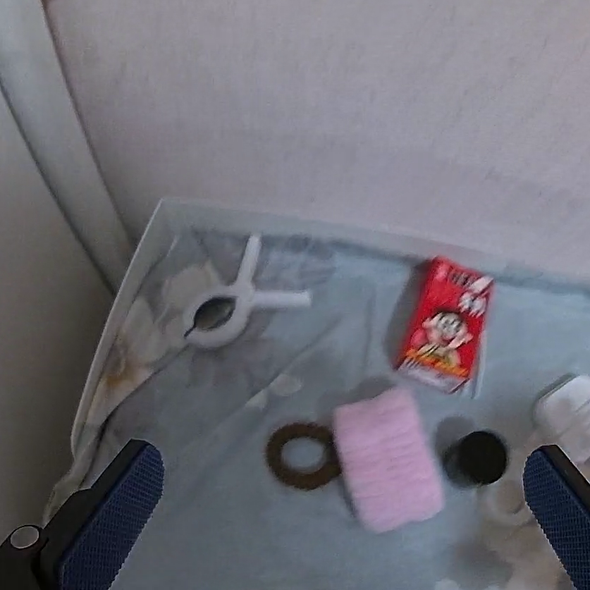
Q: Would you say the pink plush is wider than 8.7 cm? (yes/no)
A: no
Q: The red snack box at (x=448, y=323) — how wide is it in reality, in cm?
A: 5.1 cm
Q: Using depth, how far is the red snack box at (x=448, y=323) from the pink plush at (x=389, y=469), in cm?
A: 11.2 cm
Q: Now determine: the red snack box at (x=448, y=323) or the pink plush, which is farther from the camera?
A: the red snack box
